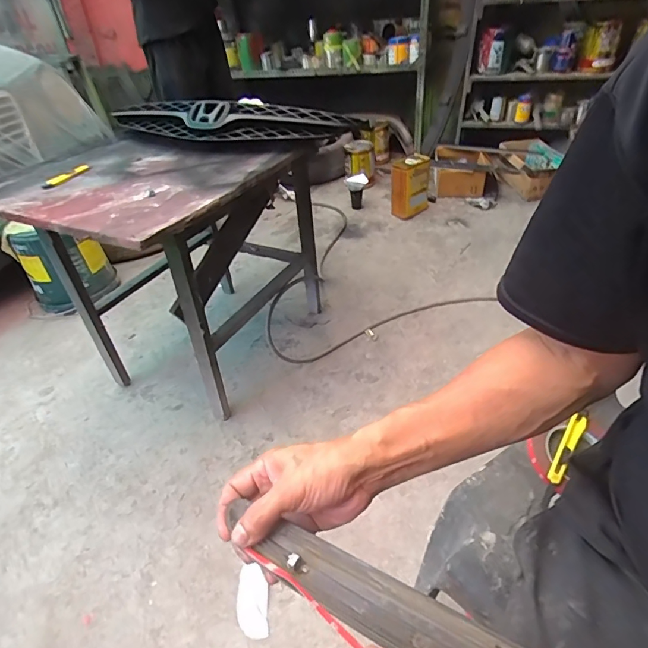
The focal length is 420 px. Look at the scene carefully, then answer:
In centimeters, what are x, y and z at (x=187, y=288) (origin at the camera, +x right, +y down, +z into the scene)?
(-29.3, -7.6, 90.6)

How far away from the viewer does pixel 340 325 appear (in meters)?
1.557

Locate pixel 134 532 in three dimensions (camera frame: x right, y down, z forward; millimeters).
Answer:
(-441, 486, 984)

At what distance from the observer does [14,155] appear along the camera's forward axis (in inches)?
62.21

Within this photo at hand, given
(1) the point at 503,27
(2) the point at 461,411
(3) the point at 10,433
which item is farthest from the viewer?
(1) the point at 503,27

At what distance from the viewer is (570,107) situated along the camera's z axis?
218.1 centimetres

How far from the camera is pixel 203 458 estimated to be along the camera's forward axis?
112.8cm

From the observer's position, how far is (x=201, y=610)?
0.859 meters

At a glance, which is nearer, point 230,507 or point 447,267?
point 230,507

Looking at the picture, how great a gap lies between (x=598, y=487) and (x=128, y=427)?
1174 millimetres

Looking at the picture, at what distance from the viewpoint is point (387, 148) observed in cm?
246.7

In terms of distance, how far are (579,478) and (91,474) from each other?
1.131 metres

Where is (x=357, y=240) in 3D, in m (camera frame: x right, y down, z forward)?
(0.162, -0.402, 2.030)

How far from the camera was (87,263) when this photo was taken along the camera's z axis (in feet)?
5.405

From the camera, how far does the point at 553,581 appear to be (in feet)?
1.118

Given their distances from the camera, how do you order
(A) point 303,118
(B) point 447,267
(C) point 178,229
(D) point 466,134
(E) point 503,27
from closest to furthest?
(C) point 178,229 < (A) point 303,118 < (B) point 447,267 < (E) point 503,27 < (D) point 466,134

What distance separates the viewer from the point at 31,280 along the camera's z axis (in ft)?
5.376

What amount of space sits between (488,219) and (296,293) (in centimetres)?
101.8

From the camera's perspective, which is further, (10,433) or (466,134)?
(466,134)

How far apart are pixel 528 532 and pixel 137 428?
1.104 m

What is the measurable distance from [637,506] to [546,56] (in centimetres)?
234.9

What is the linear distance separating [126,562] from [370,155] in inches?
81.55

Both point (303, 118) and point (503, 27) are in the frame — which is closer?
point (303, 118)
